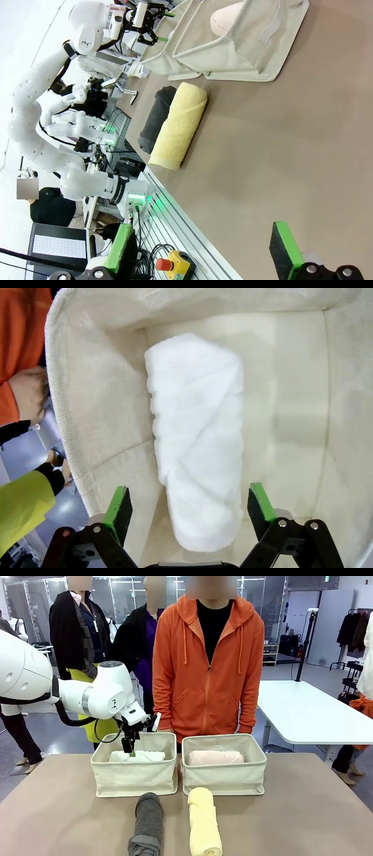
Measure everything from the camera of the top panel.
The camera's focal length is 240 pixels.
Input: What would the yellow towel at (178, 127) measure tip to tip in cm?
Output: 21.0 cm
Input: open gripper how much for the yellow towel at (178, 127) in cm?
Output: 8.0 cm
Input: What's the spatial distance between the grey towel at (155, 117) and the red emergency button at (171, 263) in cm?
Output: 42.9 cm
